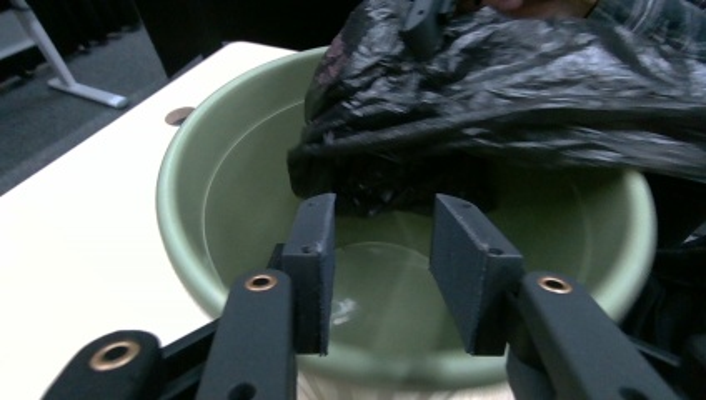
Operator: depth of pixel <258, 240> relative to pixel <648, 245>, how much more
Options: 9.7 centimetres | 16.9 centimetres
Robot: 9.7 centimetres
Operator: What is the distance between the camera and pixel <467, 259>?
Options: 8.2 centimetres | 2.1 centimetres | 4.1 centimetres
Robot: 8.2 centimetres
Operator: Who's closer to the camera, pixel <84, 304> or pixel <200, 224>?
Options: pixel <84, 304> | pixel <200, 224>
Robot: pixel <200, 224>
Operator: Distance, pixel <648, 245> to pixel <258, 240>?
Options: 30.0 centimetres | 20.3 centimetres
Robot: 20.3 centimetres
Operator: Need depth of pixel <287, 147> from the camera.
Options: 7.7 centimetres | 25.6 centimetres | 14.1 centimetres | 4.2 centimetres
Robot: 25.6 centimetres
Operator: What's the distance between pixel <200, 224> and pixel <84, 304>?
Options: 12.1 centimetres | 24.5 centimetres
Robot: 24.5 centimetres
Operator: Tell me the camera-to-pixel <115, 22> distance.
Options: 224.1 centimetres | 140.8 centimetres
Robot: 224.1 centimetres
